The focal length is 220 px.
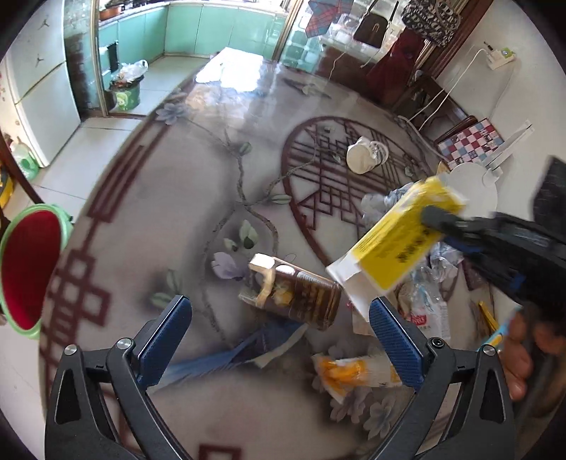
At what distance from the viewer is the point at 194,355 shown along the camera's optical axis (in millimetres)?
168

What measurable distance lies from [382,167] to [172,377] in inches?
18.49

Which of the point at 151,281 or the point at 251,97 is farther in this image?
the point at 251,97

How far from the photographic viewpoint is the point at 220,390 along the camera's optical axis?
0.524 ft

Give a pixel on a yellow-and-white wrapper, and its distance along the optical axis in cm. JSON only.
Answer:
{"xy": [354, 372], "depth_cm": 16.7}

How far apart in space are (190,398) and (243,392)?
0.171 feet

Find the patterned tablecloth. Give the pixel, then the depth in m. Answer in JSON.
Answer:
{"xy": [212, 176], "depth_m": 0.258}

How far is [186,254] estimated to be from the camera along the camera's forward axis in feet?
0.683

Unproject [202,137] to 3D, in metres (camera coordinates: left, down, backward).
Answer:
(0.112, -0.140, -0.283)

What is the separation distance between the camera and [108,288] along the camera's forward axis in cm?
16.4

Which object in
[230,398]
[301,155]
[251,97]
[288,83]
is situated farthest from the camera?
[288,83]

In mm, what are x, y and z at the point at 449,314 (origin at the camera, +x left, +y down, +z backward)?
(-311, 150, -286)

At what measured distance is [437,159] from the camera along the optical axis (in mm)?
557

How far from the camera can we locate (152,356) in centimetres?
6.4

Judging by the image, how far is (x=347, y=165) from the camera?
35.1 cm

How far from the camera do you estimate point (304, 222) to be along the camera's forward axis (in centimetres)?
27.0

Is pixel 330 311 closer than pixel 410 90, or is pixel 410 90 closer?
pixel 330 311

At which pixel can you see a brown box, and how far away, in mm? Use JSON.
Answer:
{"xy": [294, 294], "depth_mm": 172}

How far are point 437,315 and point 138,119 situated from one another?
1.841 meters

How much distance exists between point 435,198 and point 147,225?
0.934 feet
